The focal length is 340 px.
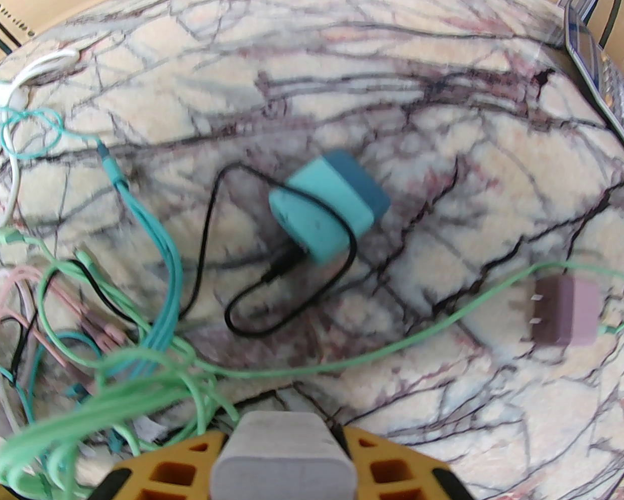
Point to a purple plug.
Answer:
[565, 311]

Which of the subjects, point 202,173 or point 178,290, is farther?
point 202,173

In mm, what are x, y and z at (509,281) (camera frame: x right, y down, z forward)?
(117, 18, 172)

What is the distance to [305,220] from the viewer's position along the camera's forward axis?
0.15m

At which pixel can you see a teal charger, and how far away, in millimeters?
(313, 224), 151 millimeters

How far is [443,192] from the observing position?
0.18 meters

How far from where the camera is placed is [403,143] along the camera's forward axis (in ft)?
0.62

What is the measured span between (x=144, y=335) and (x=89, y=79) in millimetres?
220

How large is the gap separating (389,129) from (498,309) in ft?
0.41

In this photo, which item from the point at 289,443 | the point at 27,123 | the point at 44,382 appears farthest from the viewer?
the point at 27,123

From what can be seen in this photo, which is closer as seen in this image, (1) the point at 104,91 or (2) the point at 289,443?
(2) the point at 289,443

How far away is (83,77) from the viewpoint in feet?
0.69

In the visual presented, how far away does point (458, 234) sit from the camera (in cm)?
17.8

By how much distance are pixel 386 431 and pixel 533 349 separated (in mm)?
102

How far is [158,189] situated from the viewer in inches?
7.24

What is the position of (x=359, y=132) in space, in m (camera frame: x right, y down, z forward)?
(0.029, -0.070, 0.191)

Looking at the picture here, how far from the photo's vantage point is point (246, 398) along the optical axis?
160 mm

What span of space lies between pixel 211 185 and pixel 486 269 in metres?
0.17

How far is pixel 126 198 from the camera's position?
17.1cm
